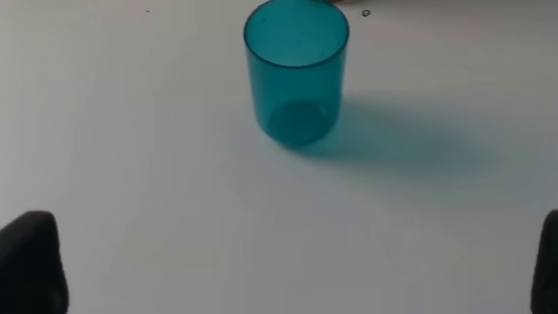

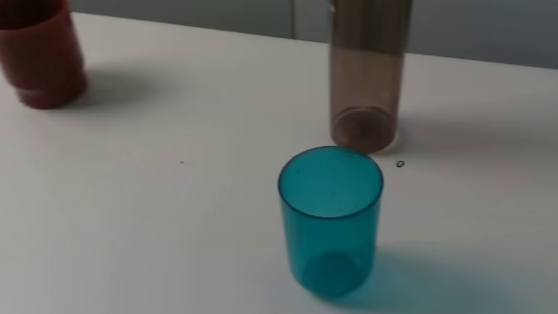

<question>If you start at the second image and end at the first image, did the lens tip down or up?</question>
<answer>Down</answer>
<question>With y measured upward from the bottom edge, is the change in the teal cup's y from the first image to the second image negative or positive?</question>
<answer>Negative</answer>
